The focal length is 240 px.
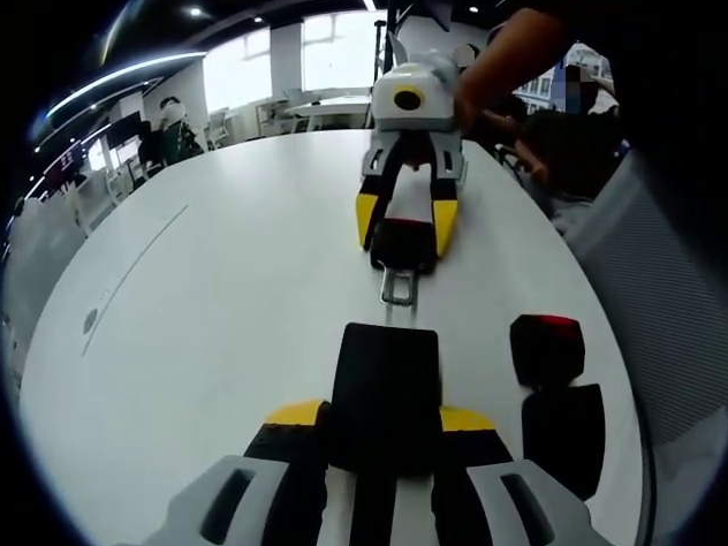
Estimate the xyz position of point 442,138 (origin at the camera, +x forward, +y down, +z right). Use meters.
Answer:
(0.205, -0.133, 0.075)

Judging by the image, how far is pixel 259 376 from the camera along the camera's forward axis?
5.27 inches

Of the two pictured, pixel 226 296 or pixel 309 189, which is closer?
pixel 226 296

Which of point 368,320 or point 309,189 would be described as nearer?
point 368,320

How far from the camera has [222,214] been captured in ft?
0.917

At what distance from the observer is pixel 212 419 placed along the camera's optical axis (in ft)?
0.360

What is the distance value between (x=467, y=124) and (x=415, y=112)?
0.225 feet

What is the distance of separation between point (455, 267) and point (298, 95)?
102.13 inches

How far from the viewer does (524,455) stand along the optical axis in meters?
0.085

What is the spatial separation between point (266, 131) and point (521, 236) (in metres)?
4.774

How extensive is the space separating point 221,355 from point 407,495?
146mm

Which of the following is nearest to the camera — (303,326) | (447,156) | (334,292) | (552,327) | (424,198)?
(552,327)

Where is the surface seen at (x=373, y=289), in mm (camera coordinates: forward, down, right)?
(183, 13, 7)

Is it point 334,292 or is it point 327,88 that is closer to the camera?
point 334,292

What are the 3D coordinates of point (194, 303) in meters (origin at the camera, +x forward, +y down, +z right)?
(0.175, 0.024, -0.150)

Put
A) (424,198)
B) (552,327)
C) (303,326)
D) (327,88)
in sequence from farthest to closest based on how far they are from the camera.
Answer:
(327,88) > (424,198) > (303,326) > (552,327)

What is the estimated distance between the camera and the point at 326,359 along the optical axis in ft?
0.469

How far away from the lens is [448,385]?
12.8 centimetres

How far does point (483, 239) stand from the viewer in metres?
0.229

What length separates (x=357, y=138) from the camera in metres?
0.520

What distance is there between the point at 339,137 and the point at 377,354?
1.881ft

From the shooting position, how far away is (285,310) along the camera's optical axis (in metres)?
0.171

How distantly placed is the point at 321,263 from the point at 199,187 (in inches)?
14.51
